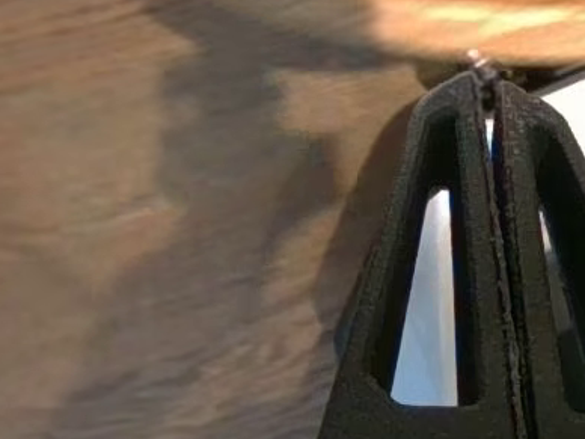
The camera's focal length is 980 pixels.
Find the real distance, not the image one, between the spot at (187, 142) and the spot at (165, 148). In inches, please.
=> 0.8 in
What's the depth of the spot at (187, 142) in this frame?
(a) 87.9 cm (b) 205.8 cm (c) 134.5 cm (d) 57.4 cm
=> a
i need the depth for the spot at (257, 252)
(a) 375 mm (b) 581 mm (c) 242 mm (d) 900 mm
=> d
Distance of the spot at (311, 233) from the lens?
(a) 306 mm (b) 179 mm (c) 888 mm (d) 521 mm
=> c
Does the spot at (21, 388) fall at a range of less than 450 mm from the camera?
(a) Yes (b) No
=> b
